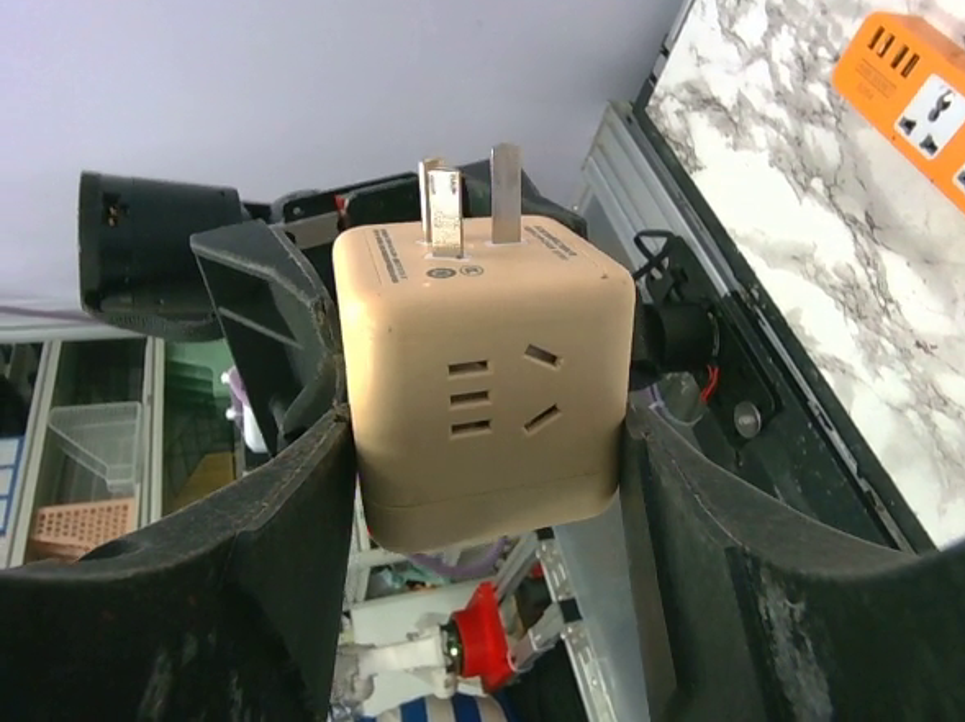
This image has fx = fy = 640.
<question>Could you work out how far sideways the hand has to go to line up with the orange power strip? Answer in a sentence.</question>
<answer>Laterally, the orange power strip lies away from the gripper tips by 23.2 cm to the right.</answer>
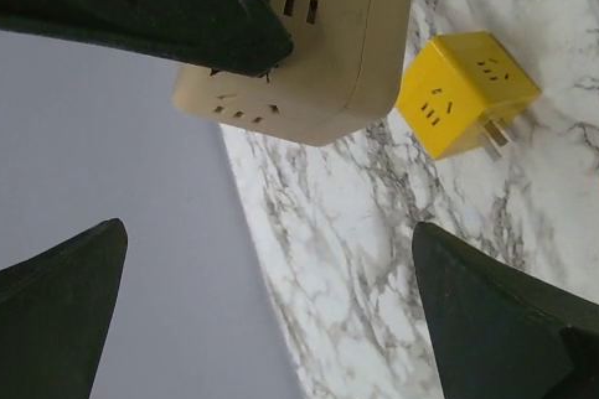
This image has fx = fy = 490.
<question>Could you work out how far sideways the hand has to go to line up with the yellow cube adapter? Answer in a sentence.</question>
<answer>Laterally, the yellow cube adapter lies away from the gripper tips by 11.2 cm to the right.</answer>
